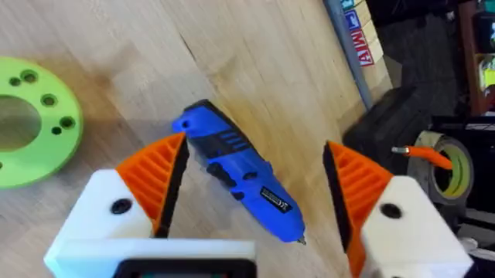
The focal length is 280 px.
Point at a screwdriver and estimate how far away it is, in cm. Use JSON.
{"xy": [240, 170], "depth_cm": 27.9}
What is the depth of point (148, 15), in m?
0.256
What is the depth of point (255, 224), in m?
0.340
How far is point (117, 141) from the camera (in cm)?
24.5
